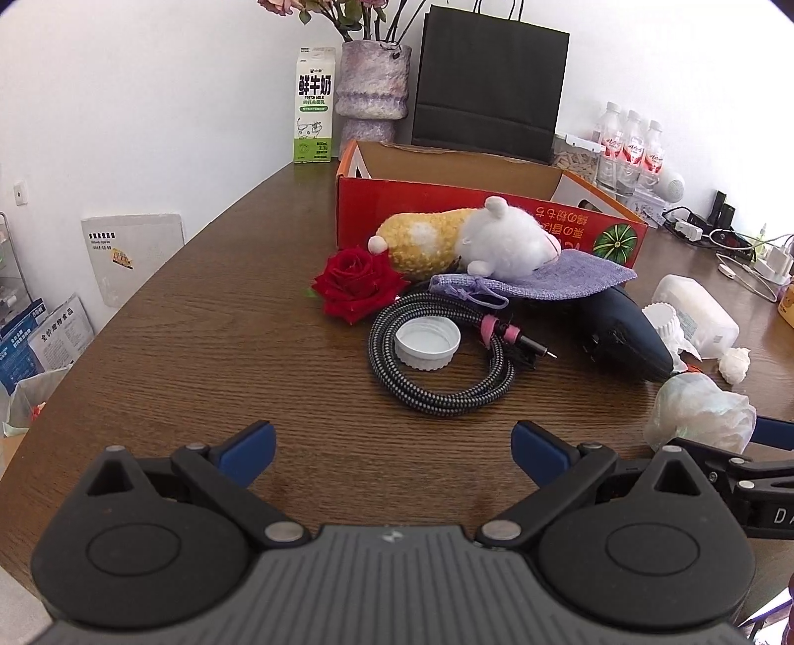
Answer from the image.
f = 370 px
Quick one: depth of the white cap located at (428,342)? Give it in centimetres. 22.3
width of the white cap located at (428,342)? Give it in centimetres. 4.0
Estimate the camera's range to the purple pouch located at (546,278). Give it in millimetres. 234
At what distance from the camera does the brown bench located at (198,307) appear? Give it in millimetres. 255
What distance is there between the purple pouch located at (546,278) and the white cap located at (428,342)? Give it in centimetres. 9.3
